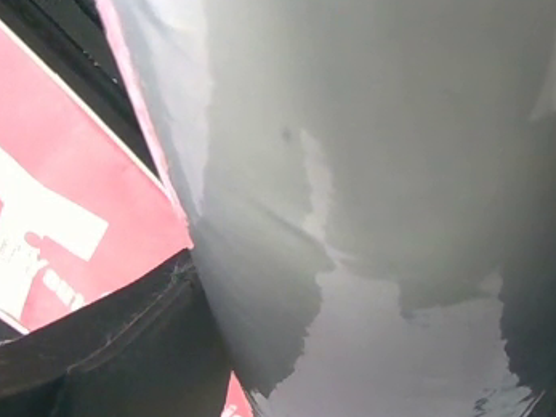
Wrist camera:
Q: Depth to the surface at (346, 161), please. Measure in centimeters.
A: Maybe 6.1 cm.
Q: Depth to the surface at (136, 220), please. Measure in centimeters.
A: Maybe 37.8 cm.
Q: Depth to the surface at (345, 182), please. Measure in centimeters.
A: Maybe 6.2 cm.
